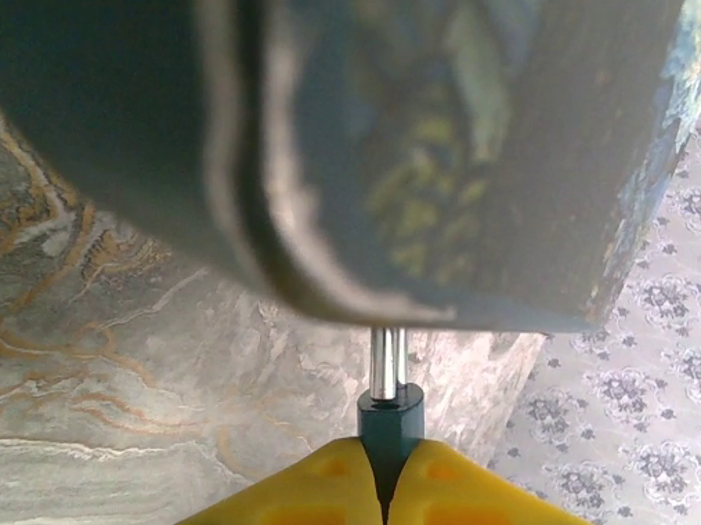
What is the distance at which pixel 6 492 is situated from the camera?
0.101 meters

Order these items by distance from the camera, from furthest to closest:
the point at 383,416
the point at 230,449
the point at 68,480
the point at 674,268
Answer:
the point at 674,268 > the point at 230,449 > the point at 68,480 > the point at 383,416

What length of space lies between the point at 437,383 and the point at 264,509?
24.3 centimetres

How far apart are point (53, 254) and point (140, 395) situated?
0.135 ft

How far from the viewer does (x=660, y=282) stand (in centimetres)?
60.2

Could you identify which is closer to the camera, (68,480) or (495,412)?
(68,480)

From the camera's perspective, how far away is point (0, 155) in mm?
79

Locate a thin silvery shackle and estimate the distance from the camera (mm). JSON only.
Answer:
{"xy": [385, 359], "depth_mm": 90}

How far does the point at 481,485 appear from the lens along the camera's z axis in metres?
0.073

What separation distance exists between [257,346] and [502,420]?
0.459 meters

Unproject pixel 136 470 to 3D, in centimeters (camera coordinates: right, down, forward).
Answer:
(-5.0, 4.8, 12.7)

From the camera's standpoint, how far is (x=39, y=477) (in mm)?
105

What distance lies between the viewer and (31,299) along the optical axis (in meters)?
0.091

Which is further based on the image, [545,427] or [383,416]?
[545,427]

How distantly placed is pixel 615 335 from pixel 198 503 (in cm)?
57.6

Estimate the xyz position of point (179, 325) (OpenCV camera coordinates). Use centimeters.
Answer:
(-3.8, 1.4, 12.1)

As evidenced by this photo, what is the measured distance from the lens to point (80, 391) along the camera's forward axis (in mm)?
106

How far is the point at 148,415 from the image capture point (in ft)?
0.406
